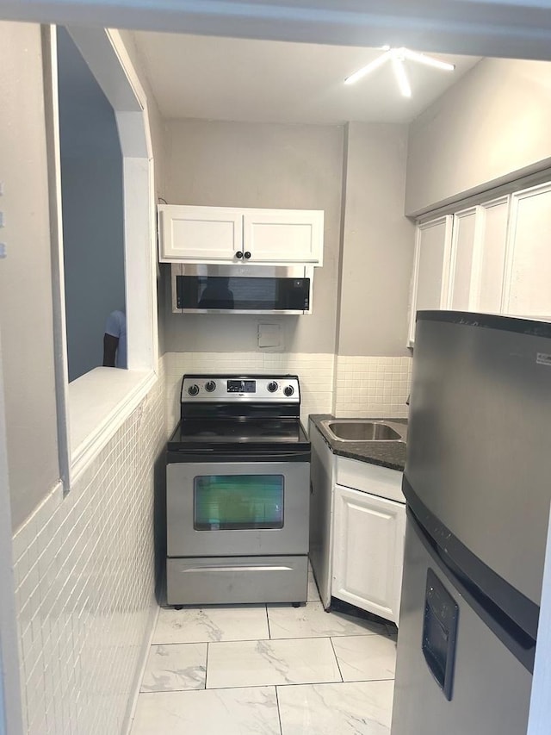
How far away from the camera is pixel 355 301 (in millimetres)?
2828

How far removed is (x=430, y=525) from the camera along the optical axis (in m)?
1.12

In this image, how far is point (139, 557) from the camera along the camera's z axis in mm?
2031

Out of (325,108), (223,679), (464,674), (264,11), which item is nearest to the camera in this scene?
(264,11)

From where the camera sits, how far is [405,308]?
2.84 metres

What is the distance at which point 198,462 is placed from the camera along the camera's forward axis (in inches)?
94.4

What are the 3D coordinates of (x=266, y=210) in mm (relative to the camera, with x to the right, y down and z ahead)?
(-45, -788, 2479)

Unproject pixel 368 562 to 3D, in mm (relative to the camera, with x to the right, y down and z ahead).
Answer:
(435, 906, 2295)

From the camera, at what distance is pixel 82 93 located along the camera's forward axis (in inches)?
91.3

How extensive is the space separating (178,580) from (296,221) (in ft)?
6.17

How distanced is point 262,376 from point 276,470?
63 centimetres

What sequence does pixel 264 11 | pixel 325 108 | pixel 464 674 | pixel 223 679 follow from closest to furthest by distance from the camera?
pixel 264 11, pixel 464 674, pixel 223 679, pixel 325 108

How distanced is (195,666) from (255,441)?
1002 mm

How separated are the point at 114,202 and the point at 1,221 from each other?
2.82 m

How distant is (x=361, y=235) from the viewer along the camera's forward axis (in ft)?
9.12

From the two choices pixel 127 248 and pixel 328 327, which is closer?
pixel 127 248

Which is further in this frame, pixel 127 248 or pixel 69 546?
pixel 127 248

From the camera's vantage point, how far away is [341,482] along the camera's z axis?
2.34 m

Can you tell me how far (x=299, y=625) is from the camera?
7.79 ft

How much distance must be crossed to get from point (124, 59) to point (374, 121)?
1.51 m

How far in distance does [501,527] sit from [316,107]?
2.34 m

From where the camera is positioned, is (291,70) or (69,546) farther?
(291,70)

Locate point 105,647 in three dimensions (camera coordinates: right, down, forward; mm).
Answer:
(-492, 810, 1426)
